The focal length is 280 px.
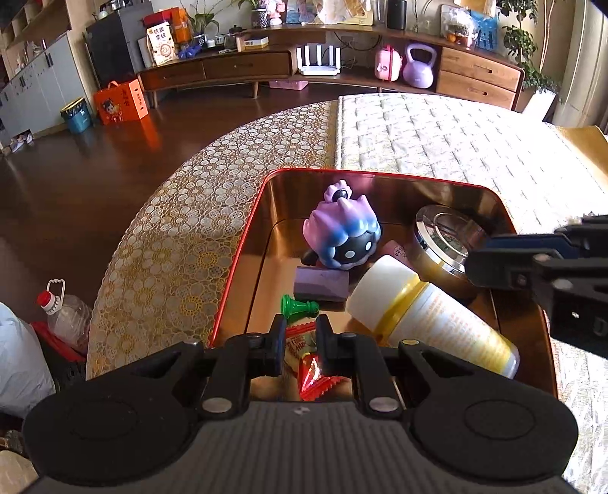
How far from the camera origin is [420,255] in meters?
0.179

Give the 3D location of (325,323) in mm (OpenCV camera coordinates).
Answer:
(10, 30, 120)

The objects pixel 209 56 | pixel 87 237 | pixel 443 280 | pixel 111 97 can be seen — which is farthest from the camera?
pixel 111 97

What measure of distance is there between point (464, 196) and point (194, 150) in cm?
139.4

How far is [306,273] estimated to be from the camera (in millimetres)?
192

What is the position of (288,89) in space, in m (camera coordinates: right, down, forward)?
(-0.087, -1.113, 1.710)

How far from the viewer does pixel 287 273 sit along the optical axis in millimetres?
222

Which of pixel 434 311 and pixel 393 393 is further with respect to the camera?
pixel 434 311

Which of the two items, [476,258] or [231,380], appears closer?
[231,380]

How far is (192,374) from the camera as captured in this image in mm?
77

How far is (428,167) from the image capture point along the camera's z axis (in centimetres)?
30.6

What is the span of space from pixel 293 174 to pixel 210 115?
166.4 cm

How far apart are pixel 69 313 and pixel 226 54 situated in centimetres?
161.3

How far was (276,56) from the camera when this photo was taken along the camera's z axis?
1.369 meters

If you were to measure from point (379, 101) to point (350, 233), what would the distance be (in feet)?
1.183

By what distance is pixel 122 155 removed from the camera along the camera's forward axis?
55.01 inches

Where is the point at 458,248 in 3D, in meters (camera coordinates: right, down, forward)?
(0.110, -0.003, 0.177)

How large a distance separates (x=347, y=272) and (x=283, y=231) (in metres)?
0.072

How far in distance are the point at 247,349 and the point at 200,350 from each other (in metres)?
0.017

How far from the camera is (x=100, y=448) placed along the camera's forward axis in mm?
37

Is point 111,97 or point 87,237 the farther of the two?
point 111,97

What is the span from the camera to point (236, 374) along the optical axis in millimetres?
73

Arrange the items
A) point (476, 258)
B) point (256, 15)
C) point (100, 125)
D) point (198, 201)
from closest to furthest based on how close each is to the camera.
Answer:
point (476, 258), point (198, 201), point (256, 15), point (100, 125)
